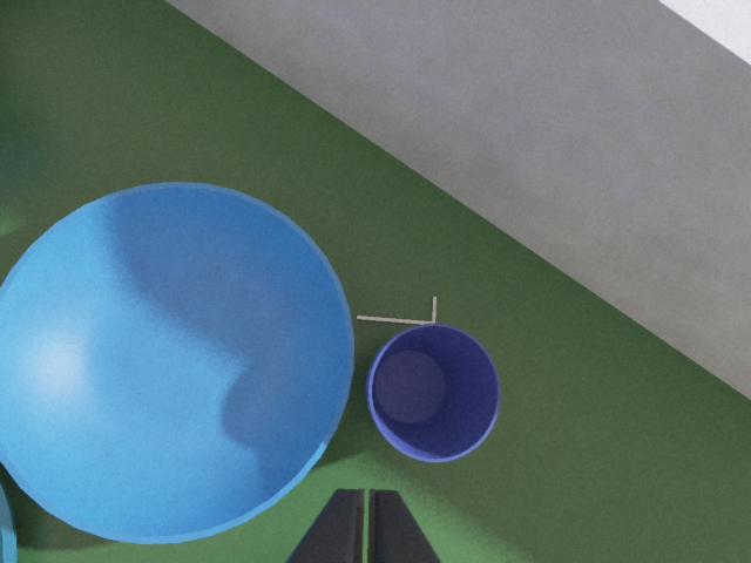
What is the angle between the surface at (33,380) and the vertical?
42°
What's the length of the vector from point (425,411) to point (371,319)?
6.0 centimetres
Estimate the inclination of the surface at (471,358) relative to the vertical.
6°
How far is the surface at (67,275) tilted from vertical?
42°
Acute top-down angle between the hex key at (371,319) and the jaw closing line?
2°
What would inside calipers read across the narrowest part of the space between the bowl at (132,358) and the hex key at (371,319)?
2.7 centimetres
